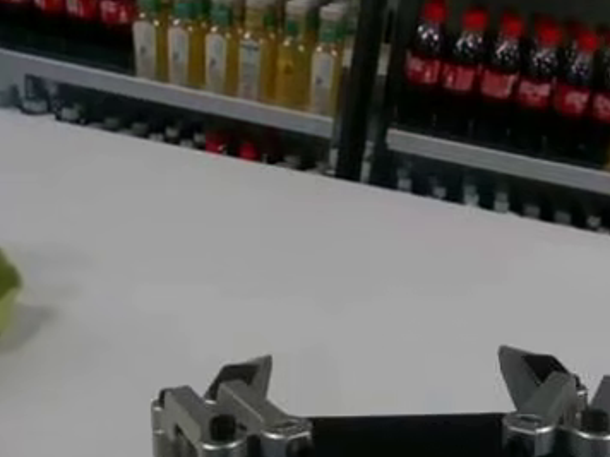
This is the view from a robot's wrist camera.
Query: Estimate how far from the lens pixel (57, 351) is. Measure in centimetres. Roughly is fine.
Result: approx. 35 centimetres
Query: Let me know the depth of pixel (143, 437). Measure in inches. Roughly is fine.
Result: approx. 12 inches
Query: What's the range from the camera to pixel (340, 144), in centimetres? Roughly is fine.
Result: approx. 103 centimetres
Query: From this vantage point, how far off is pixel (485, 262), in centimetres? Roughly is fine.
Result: approx. 50 centimetres
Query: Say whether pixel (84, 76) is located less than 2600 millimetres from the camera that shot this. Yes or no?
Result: yes
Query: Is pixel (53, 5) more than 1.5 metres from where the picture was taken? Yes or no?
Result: no
